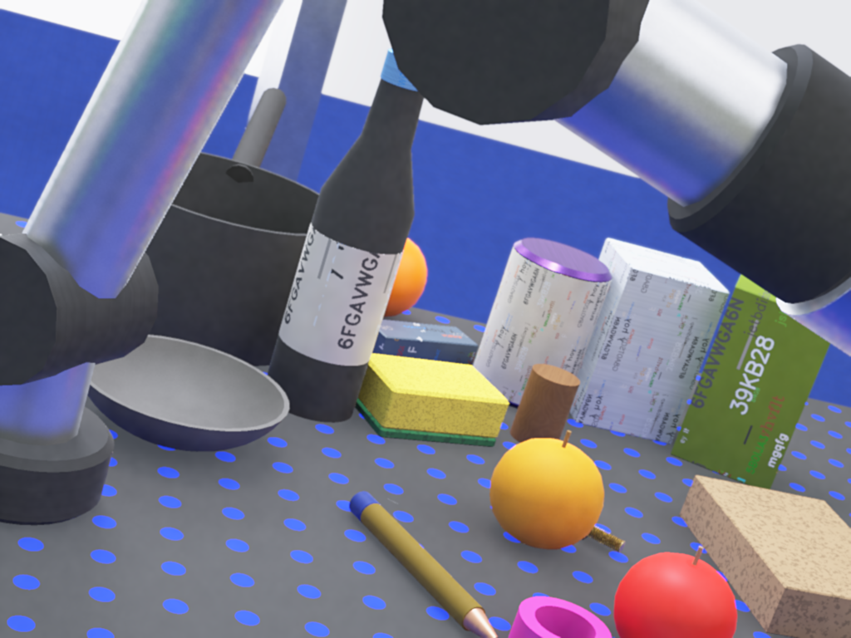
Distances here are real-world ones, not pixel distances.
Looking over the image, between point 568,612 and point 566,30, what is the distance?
416 mm

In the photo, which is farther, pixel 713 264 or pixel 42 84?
pixel 713 264

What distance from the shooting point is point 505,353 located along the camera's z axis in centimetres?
104.3

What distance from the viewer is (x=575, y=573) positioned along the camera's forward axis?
2.717 ft

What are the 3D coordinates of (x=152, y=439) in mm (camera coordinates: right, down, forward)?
(-148, 65, 797)

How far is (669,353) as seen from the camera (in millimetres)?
1053

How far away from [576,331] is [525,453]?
0.224 m

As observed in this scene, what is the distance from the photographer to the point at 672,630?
72.2cm

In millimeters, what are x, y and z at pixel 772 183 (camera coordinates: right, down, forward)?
(99, -39, 421)

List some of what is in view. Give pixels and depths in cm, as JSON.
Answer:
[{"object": "box", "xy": [425, 342], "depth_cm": 107.0}, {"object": "cylinder", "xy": [544, 404], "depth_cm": 98.0}]

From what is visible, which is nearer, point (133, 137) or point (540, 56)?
point (540, 56)

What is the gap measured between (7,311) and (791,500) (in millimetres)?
529

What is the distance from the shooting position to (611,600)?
81.0 centimetres

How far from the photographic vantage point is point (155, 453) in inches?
31.88

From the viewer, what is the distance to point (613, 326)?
1.039 metres

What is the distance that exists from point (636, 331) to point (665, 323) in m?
0.022

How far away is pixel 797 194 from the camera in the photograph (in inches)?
16.61
